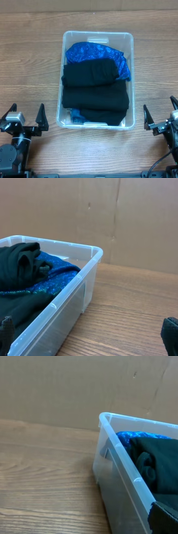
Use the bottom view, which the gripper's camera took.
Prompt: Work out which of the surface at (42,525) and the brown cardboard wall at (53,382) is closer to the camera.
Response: The closer one is the surface at (42,525).

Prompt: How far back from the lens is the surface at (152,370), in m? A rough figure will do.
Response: I'd say 0.60 m.

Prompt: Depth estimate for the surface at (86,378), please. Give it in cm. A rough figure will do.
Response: It's about 57 cm away.

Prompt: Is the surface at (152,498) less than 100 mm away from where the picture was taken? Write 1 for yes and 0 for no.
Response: 0

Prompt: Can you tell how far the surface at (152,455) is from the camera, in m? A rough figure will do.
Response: That's 0.23 m.

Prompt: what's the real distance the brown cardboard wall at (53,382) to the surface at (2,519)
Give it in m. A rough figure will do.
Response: My estimate is 0.44 m.

